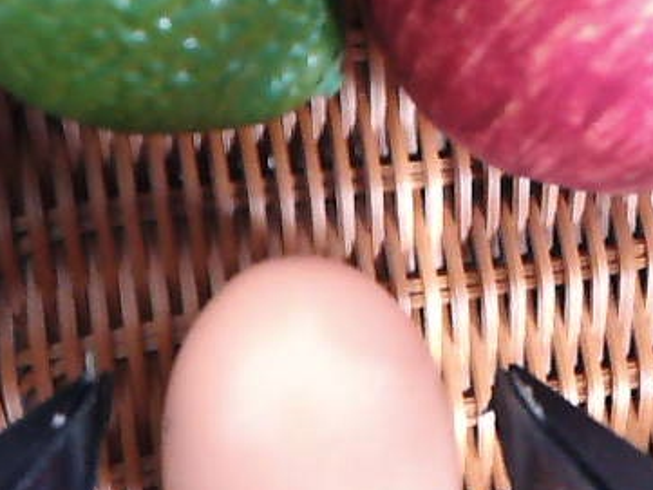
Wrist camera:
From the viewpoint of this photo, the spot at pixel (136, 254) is 13.8 cm away.
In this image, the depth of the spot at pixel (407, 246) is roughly 14.5 cm.
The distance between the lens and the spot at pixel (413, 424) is 11.1 cm.
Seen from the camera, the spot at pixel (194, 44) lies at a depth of 9.4 cm.
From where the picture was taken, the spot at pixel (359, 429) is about 10.8 cm away.
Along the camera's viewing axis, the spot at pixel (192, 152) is 13.6 cm out.
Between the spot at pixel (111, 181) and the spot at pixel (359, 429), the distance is 6.1 cm.
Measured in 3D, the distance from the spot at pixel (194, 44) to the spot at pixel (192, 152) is 4.4 cm.
